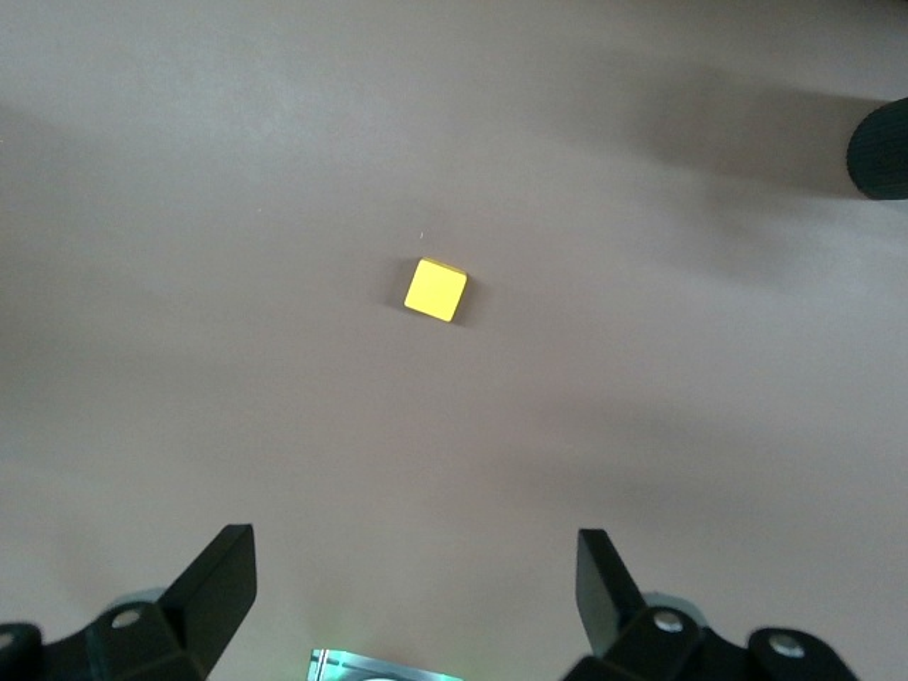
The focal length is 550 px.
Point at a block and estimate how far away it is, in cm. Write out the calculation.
Location: (436, 287)
Endpoints: (427, 314), (445, 265)
Span in the image = √((445 - 427)² + (314 - 265)²) = 52 px
True span ≈ 5.2 cm
Depth = focal length × true span / span in the image = 550 × 5.2 / 52 = 55.0 cm
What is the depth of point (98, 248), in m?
0.589
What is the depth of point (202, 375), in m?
0.615
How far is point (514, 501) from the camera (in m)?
0.639
